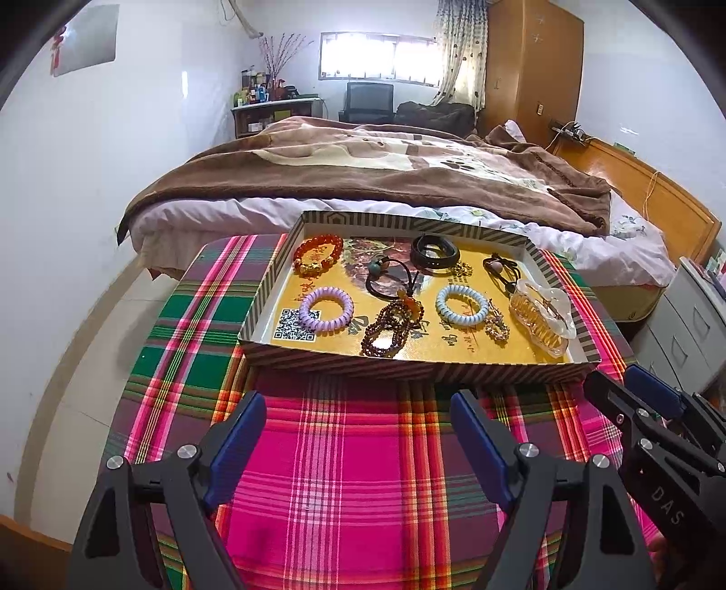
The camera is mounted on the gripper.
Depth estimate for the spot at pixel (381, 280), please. 11.7 inches
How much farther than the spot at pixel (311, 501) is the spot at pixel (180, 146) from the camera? 43.7 inches
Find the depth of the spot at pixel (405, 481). 6.3 inches
